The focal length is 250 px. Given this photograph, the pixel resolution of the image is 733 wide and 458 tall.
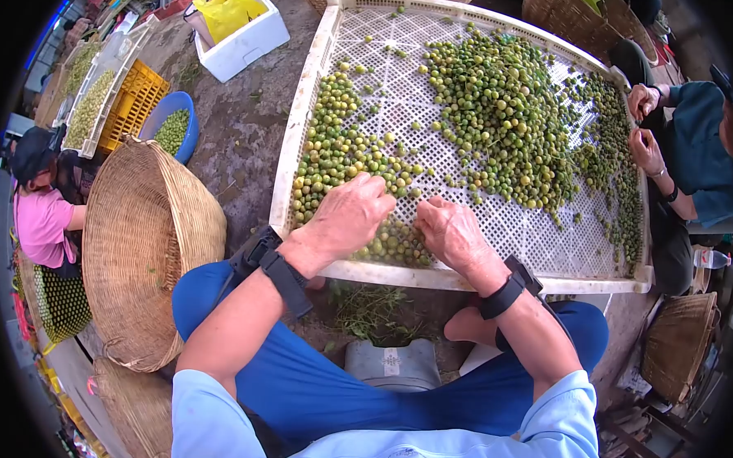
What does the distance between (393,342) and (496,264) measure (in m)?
0.46

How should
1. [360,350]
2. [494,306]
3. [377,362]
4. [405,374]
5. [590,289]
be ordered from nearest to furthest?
[494,306], [590,289], [405,374], [377,362], [360,350]

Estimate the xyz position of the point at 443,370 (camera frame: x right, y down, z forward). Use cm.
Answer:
(22.4, 42.2, 63.9)

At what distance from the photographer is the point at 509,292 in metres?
0.25

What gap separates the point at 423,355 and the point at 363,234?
0.43 meters

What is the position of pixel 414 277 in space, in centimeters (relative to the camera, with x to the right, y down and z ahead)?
(6.4, 6.4, 32.9)

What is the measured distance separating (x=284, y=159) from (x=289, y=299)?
0.678 feet

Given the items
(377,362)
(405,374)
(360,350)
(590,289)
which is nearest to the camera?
(590,289)

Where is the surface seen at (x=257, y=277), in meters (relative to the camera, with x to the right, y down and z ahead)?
(-0.115, 0.051, 0.245)

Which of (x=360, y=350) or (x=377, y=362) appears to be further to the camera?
(x=360, y=350)

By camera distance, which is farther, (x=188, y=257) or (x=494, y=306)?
(x=188, y=257)

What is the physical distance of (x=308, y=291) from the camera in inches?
25.94

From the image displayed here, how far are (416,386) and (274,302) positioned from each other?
0.36 metres

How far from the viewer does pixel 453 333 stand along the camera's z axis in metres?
0.57

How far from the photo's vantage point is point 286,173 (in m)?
0.35

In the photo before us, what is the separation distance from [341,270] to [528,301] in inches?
9.60

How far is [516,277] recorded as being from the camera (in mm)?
262

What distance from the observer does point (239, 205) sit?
0.68 m

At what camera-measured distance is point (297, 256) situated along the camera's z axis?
0.835ft

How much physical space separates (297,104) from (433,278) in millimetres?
331

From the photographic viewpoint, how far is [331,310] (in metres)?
0.66

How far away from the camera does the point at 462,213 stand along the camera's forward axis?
29.2 centimetres

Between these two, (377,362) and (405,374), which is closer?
(405,374)
